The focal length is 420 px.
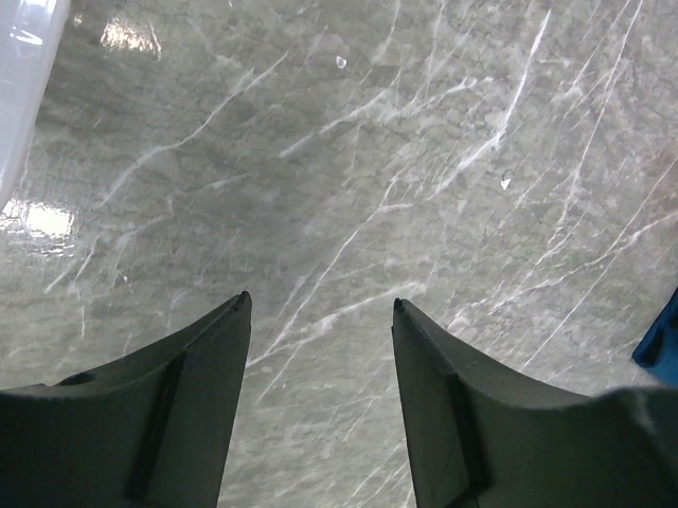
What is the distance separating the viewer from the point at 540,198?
0.370 meters

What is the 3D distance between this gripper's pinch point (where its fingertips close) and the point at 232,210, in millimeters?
126

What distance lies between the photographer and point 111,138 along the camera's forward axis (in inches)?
8.26

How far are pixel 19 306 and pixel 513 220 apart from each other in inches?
14.21

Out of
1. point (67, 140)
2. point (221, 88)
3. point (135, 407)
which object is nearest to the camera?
point (135, 407)

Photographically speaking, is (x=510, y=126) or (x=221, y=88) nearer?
(x=221, y=88)

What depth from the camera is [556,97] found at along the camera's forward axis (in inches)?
13.15

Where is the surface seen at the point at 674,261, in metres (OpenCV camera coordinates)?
(0.434, 0.007, 0.529)

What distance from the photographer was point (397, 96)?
27.2 cm

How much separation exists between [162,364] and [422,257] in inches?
10.64

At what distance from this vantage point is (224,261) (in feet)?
0.857

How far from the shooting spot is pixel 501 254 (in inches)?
14.73

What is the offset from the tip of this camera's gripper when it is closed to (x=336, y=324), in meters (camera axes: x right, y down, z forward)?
(0.005, 0.034, 0.171)

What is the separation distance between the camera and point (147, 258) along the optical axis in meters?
0.240

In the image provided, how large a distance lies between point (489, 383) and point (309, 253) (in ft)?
0.715

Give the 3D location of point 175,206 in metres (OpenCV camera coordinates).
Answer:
(-0.093, -0.028, 0.236)

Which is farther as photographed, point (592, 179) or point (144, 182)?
point (592, 179)

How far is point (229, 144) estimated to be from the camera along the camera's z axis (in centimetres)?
23.6

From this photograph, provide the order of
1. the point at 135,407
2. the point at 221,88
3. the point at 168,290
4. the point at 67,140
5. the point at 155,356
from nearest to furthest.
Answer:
the point at 135,407, the point at 155,356, the point at 67,140, the point at 221,88, the point at 168,290

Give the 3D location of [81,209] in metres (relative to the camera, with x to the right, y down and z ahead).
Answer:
(-0.135, -0.025, 0.216)

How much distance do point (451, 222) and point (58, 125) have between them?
26.7 centimetres

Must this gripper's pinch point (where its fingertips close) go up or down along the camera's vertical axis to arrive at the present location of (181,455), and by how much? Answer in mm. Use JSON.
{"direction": "down", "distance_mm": 25}

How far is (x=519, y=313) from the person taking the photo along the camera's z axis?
16.52 inches

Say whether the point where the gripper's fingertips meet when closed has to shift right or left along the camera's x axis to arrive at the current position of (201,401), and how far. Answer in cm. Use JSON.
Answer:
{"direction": "left", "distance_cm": 2.7}

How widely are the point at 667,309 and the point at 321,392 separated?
526mm

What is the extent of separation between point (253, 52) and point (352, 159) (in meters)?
0.088

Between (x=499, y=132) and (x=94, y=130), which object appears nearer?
(x=94, y=130)
